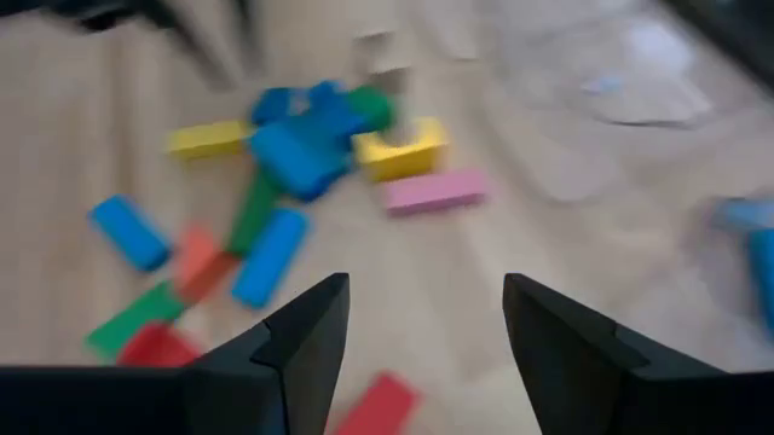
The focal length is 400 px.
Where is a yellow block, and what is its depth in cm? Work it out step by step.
Pixel: (202, 140)
Opposite edges: (207, 125), (210, 155)
Apparent span = sqrt((210 - 207)**2 + (155 - 125)**2) = 30 px
Real span ~ 2.7 cm
Depth = focal length * real span / apparent span = 400 * 2.7 / 30 = 36.0 cm
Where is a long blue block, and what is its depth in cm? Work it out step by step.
Pixel: (278, 242)
Opposite edges: (244, 303), (294, 211)
Apparent span = sqrt((294 - 244)**2 + (303 - 211)**2) = 105 px
Real span ~ 7.6 cm
Depth = focal length * real span / apparent span = 400 * 7.6 / 105 = 29.0 cm
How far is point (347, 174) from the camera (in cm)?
32.9
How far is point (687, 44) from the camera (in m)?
0.371
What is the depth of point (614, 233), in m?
0.291
